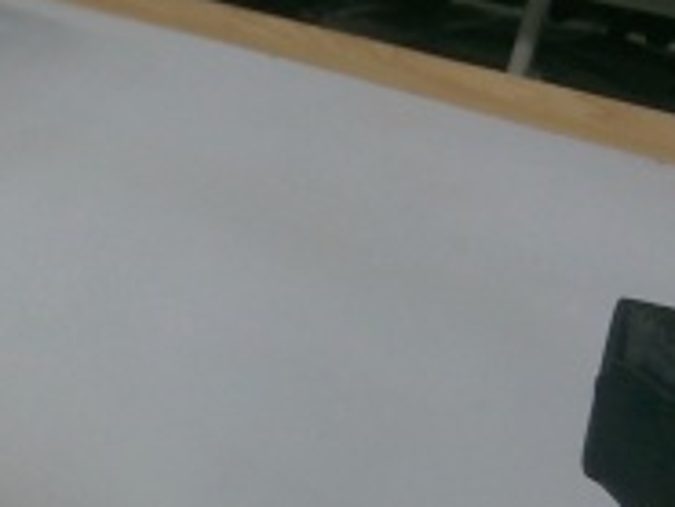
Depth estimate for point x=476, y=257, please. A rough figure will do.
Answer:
Roughly 33 centimetres.
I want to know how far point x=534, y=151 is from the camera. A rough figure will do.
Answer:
Roughly 41 centimetres.
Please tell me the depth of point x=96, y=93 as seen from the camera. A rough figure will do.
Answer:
Roughly 40 centimetres.
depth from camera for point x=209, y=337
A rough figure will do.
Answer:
Roughly 27 centimetres.
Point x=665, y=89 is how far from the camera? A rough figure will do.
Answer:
Roughly 197 centimetres.
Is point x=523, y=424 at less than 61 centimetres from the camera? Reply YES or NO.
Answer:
YES.
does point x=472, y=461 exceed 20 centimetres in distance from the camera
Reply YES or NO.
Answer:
YES.
